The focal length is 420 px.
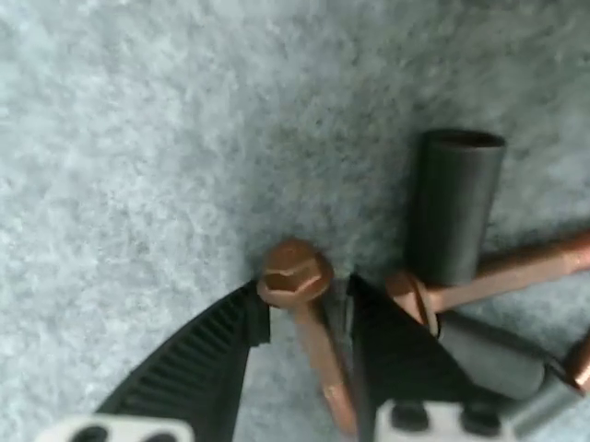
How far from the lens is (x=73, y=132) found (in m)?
0.103

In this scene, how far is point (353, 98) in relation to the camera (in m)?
0.100

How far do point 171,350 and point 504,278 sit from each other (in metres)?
0.085

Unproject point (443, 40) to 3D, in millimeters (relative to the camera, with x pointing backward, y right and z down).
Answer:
(-95, 34, -41)

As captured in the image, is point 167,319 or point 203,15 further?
point 167,319

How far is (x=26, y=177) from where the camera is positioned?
0.107 m

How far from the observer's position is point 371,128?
0.103 m

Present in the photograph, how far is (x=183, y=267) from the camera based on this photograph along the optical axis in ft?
0.390

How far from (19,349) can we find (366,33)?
138 mm

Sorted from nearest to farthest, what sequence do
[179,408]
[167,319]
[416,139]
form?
[179,408] < [416,139] < [167,319]

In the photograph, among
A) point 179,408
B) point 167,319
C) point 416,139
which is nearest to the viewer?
point 179,408

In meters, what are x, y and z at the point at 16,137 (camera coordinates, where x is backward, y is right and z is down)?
(-0.103, -0.069, -0.021)

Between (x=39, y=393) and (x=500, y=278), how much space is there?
0.150 m

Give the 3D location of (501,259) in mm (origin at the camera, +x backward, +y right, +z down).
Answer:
(-112, 56, 10)

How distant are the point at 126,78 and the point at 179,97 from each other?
1.2 cm

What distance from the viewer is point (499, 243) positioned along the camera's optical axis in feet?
0.381

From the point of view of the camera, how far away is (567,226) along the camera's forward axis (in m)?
0.114

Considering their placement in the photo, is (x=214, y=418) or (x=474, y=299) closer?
(x=214, y=418)

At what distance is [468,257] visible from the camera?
0.327ft

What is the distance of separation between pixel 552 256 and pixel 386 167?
4.9 centimetres

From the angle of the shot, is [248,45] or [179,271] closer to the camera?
[248,45]

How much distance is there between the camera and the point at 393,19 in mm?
93

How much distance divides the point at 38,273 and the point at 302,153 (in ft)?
0.273
